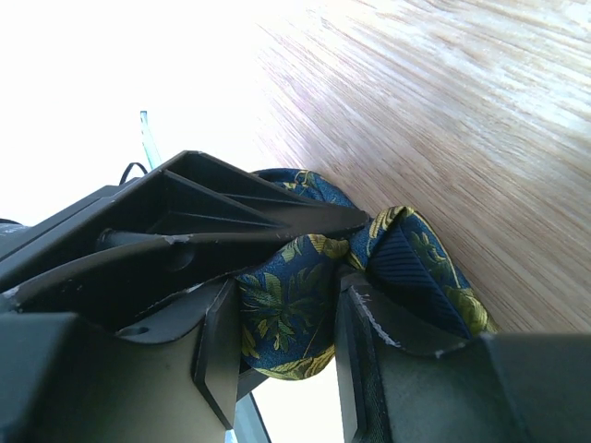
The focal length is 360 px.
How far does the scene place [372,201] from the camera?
5.77 inches

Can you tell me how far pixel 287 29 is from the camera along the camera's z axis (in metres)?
0.184

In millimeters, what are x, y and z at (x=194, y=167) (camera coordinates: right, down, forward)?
(-43, -23, 152)

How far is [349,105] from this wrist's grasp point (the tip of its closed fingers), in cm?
7.0

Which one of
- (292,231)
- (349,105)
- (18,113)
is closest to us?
(292,231)

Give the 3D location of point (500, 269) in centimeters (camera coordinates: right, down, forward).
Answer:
(5.8, 1.4, 10.2)

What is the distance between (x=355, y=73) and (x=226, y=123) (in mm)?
166

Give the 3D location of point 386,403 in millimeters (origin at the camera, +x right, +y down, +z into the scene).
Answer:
(16, 32, 63)

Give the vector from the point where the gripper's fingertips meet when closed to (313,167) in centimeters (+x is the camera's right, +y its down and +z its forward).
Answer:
(1.1, -4.5, 3.3)

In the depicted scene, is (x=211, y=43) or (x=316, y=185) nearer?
(x=316, y=185)

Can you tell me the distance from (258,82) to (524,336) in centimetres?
22.0

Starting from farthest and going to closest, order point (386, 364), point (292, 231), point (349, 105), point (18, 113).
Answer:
point (18, 113), point (349, 105), point (292, 231), point (386, 364)

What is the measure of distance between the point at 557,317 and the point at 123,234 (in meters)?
0.119

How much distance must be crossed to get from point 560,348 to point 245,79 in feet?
0.794

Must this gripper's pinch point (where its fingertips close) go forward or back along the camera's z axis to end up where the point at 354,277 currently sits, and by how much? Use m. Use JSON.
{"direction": "back", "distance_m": 0.030}

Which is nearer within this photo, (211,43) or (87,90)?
(211,43)

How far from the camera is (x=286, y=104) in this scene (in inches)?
7.76

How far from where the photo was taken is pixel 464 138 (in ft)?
0.346

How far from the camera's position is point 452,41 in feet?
0.341

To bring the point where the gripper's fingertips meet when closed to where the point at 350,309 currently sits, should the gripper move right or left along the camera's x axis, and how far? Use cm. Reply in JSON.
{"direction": "right", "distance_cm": 1.8}

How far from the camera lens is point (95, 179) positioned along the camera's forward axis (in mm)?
793

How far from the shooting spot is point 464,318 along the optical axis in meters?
0.101

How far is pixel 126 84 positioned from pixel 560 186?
2.534ft

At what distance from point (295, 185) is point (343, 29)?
0.223 ft

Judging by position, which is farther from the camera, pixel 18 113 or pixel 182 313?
pixel 18 113

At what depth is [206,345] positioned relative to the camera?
0.069 m

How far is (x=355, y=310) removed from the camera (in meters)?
0.094
